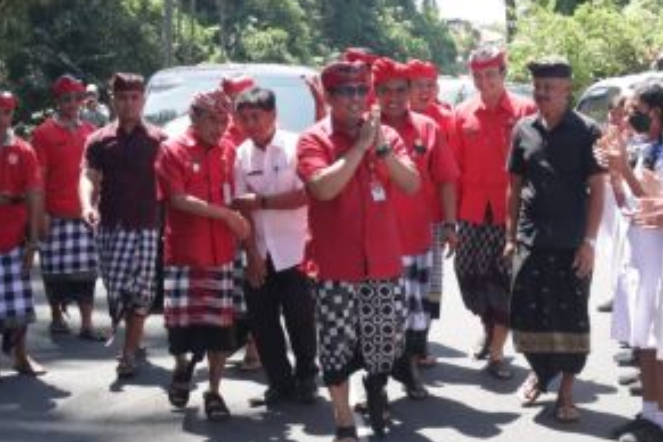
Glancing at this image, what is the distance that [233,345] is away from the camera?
760 cm

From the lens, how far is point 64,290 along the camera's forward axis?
9.95m

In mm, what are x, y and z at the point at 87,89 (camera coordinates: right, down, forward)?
(-2109, -1147, 10983)

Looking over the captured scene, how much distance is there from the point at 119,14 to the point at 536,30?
10.0 metres

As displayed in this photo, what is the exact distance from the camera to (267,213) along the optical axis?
24.3 ft

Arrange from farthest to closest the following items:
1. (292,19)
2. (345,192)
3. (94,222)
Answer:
(292,19) > (94,222) > (345,192)

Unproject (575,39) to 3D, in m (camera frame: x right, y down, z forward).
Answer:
(5.12, -3.81, 25.52)

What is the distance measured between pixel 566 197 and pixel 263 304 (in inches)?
75.6

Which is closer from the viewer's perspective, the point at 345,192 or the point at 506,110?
the point at 345,192

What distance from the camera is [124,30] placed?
30316mm

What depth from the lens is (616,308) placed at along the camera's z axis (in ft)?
24.0

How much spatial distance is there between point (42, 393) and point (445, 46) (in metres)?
59.4

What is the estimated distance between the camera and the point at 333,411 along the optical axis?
7010 millimetres

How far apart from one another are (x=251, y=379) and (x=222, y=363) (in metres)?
0.96

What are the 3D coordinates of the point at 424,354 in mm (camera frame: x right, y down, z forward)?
(620, 881, 8200)

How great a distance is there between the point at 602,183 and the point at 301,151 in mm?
1780

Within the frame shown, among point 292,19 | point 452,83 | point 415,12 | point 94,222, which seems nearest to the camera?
point 94,222

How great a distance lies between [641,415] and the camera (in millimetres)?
6428

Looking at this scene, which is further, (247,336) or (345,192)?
(247,336)

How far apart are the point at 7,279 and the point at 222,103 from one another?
1.98 meters

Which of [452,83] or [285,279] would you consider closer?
[285,279]

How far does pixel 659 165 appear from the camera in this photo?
275 inches

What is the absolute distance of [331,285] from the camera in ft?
21.5
